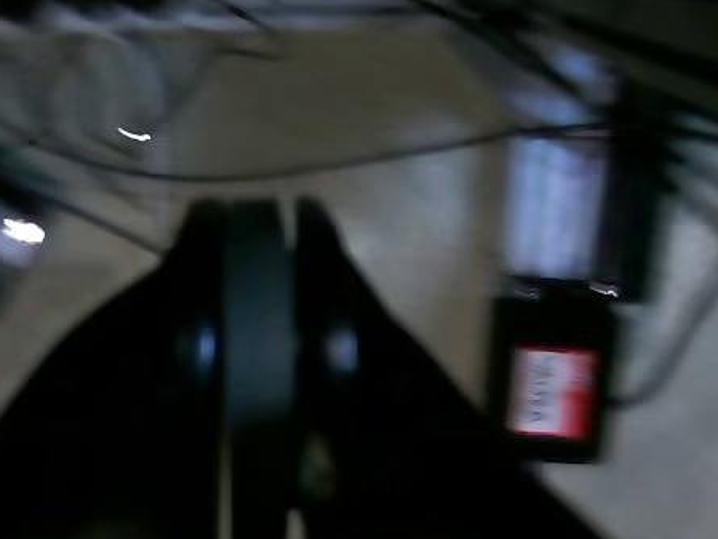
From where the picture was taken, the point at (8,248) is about 65.7 cm away.
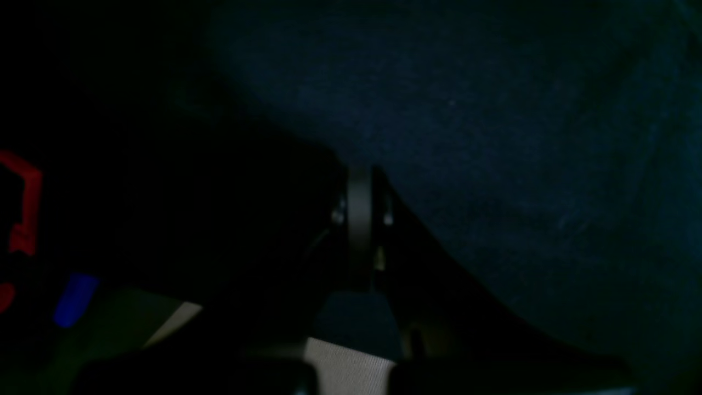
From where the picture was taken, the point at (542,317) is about 14.7 cm away.
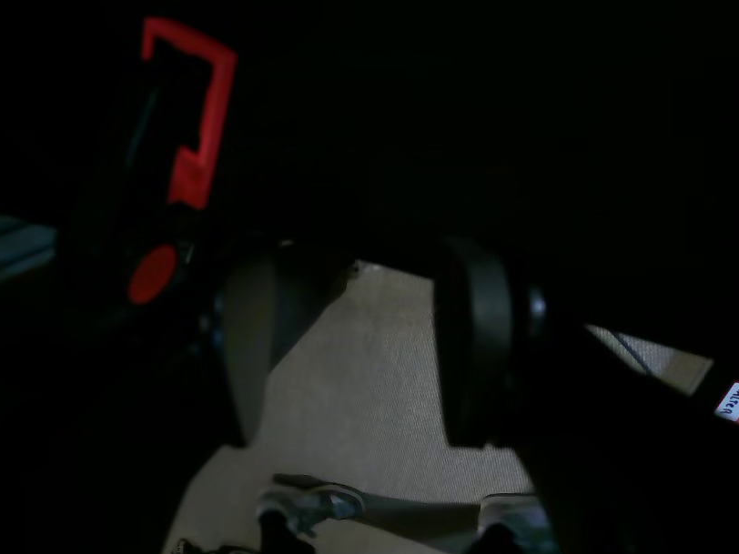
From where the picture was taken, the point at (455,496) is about 115.6 cm away.
